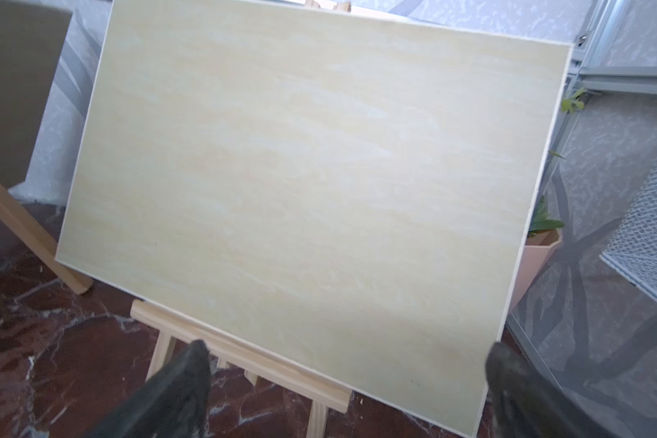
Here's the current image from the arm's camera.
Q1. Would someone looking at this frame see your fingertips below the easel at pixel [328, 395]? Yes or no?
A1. no

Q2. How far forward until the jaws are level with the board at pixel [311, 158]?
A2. ~6.9 inches

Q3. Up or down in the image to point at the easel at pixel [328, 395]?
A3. down

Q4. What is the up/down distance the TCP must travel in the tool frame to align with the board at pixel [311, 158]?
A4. up: 0.1 inches

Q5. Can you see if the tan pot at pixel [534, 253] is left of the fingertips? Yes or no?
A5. no

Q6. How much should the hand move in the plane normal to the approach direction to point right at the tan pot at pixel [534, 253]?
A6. right: 8.1 inches and down: 4.0 inches

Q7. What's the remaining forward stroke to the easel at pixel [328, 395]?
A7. ~2.8 inches

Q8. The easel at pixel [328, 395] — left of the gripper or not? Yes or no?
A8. yes

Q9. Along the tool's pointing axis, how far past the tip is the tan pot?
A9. ~7.3 inches

